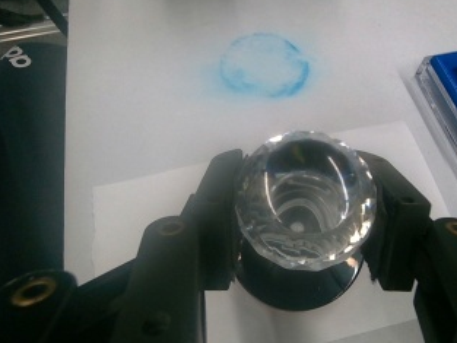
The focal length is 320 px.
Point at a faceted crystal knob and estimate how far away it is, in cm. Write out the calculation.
Pixel: (304, 199)
Opposite edges: (237, 196), (374, 205)
Span in the image = sqrt((374 - 237)**2 + (205 - 196)**2) = 137 px
True span ~ 3.5 cm
Depth = focal length * true span / span in the image = 320 * 3.5 / 137 = 8.2 cm
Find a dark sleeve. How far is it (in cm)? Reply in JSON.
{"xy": [15, 98], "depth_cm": 19.6}
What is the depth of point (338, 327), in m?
0.121
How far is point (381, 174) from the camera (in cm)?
8.8
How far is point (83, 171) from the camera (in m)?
0.148
